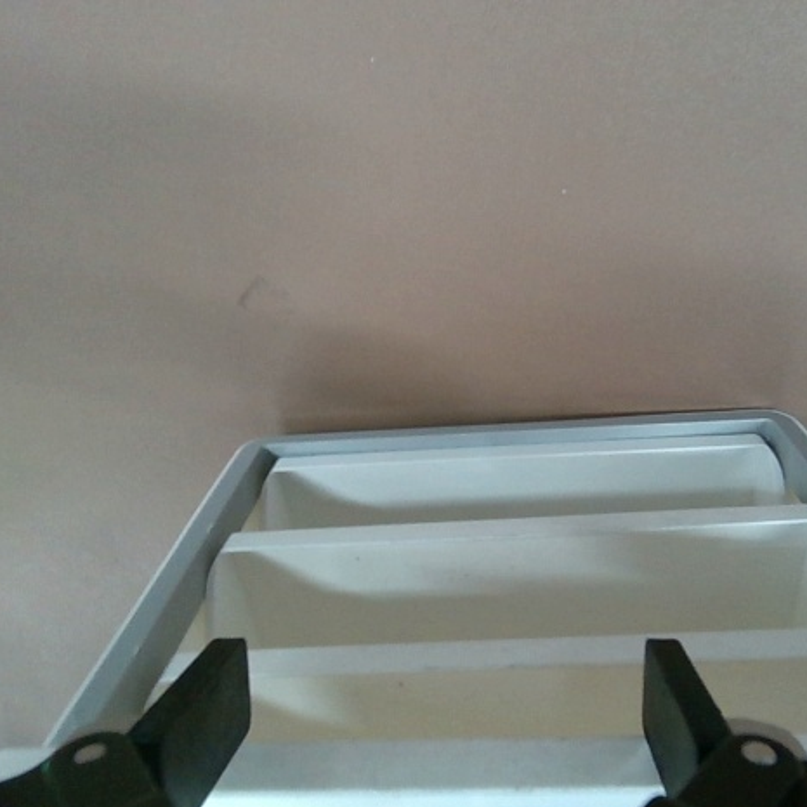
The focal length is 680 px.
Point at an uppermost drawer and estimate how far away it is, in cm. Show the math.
Position in the image: (667, 472)
Endpoints: (264, 494), (779, 468)
Size in pixels = √((779 − 264)² + (494 − 468)²) = 516 px
Actual size ≈ 25.2 cm
Distance from the camera = focal length × actual size / size in pixels = 680 × 25.2 / 516 = 33.2 cm
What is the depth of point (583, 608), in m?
0.296
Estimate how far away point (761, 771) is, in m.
0.101
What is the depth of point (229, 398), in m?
0.356
